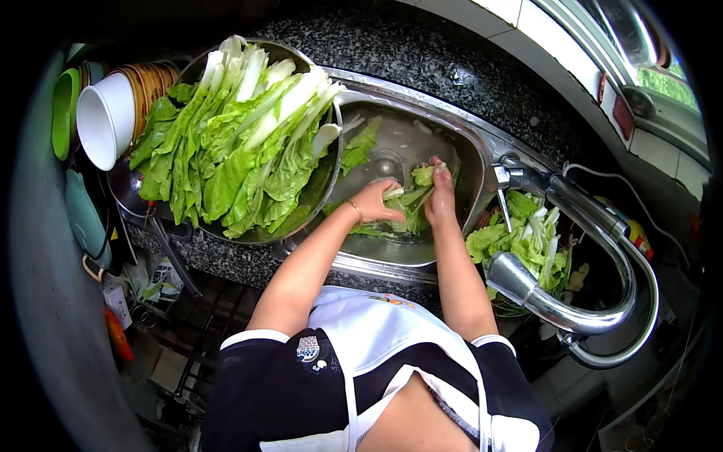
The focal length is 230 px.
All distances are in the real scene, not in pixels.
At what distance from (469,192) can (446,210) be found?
0.310ft

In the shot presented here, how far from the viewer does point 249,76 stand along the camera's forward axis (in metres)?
0.199

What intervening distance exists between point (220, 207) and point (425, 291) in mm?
455

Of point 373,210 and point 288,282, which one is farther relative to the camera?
point 373,210

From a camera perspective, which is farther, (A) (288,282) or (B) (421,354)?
(A) (288,282)

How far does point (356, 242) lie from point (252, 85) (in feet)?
1.330

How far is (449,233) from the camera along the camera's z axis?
0.422 metres

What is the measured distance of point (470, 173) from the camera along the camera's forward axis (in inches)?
17.55

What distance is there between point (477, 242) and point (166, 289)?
1.324 meters

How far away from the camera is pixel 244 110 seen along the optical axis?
20.8 cm

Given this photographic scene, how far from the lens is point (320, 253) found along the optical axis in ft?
1.240

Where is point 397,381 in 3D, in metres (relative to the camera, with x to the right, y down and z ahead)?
(0.032, 0.149, 0.200)

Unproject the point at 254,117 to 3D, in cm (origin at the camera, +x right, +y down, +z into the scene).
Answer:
(-12.6, -13.4, 21.8)

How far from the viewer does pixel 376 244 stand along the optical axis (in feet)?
1.815

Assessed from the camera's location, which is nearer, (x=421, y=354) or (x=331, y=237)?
(x=421, y=354)

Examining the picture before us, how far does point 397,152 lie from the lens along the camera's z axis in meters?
0.470

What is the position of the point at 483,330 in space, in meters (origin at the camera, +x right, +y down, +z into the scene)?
(0.186, 0.152, 0.311)

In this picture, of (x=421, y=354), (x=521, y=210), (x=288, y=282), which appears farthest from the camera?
(x=521, y=210)

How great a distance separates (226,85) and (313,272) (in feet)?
0.976

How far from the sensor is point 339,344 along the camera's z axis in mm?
213

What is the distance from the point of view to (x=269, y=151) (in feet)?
0.752

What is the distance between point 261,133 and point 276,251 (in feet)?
0.921

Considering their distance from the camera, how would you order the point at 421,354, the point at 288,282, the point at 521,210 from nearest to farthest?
the point at 421,354
the point at 288,282
the point at 521,210
